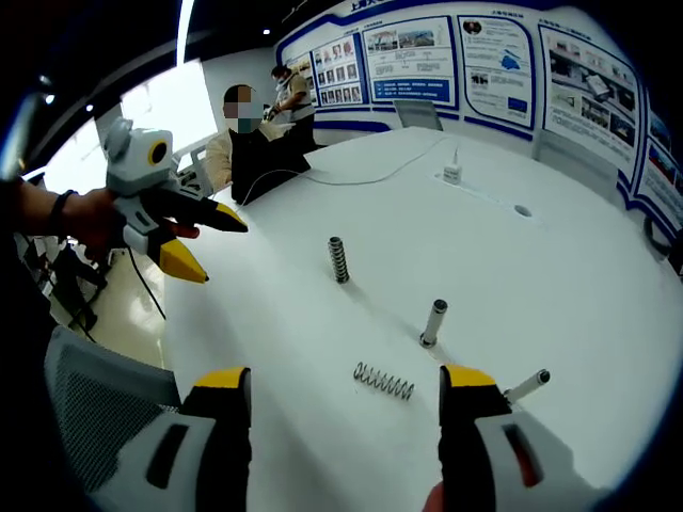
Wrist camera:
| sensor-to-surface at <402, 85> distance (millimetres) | 1821 |
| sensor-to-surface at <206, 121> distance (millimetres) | 2896 |
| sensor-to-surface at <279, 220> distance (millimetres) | 391 |
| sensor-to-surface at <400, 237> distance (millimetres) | 309 |
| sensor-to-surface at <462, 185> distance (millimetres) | 417 |
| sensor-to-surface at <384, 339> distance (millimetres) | 201 |
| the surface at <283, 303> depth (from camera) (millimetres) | 248 |
